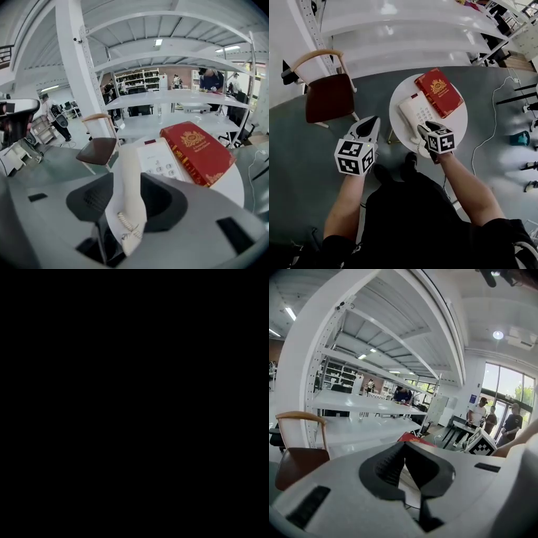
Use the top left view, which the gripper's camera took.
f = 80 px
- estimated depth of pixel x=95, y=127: 0.868 m
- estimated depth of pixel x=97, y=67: 0.578 m
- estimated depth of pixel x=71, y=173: 1.047 m
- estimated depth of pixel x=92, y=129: 0.861 m
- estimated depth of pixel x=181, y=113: 1.306 m
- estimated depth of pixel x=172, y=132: 0.317 m
